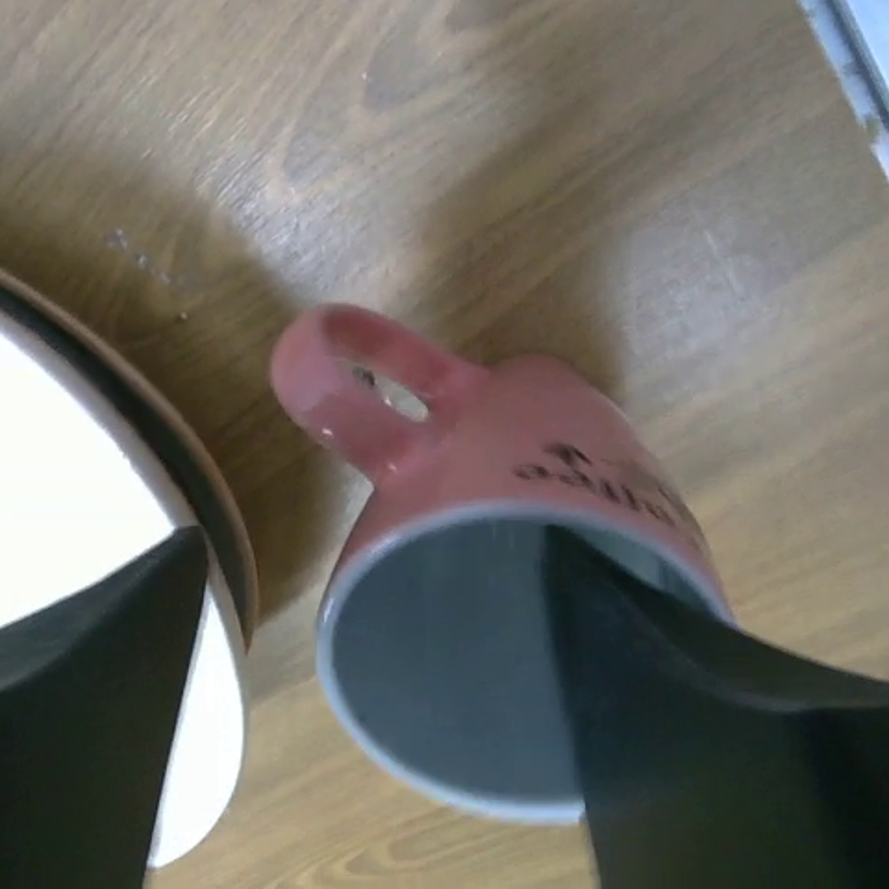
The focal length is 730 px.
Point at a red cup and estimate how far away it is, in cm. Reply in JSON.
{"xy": [436, 656], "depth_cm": 14.5}
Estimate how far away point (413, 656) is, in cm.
14.2
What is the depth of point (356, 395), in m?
0.127
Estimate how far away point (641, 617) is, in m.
0.094
